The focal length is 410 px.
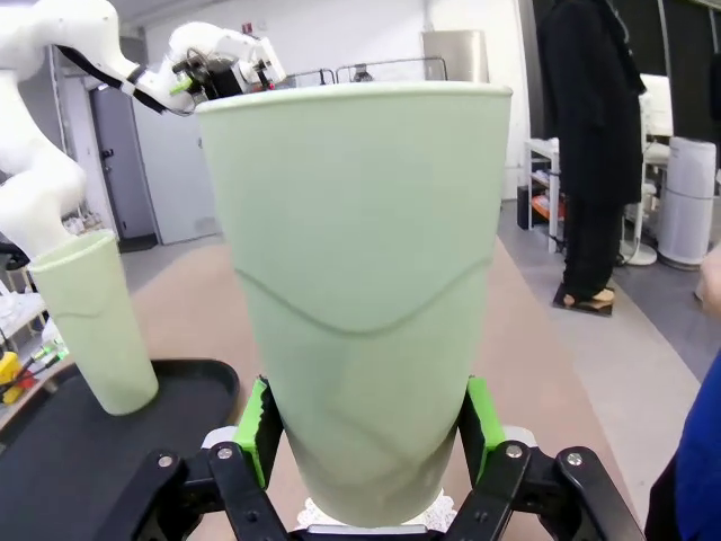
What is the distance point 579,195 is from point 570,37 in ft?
2.45

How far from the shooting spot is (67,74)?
258.1 cm

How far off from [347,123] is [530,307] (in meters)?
0.41

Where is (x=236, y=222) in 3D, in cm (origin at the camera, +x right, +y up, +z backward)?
(-2.6, 1.2, -7.8)

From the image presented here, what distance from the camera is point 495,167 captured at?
0.08m

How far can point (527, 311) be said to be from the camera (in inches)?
16.25

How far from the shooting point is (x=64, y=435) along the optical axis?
0.29 metres

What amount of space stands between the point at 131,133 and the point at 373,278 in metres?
5.15

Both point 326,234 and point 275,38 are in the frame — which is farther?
point 275,38

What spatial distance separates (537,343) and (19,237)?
0.76 m

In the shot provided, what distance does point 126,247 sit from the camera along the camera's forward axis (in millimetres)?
4311

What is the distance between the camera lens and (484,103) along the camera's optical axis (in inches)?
2.59

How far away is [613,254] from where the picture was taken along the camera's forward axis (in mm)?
1824

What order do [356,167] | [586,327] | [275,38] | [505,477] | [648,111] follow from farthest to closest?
[275,38]
[648,111]
[586,327]
[505,477]
[356,167]

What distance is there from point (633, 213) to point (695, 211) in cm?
53.3

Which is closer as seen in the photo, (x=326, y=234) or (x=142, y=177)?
(x=326, y=234)

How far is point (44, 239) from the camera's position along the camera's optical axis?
1.767ft

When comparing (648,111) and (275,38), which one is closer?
(648,111)

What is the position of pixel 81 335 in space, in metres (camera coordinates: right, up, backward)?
(-0.234, -0.044, -0.279)

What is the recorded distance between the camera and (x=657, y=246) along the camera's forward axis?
8.004 ft

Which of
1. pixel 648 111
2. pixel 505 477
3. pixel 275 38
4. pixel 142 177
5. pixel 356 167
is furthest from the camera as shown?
pixel 142 177

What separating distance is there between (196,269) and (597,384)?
1.52 m

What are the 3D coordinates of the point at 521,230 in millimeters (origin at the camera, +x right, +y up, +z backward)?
(1238, 407, -3086)
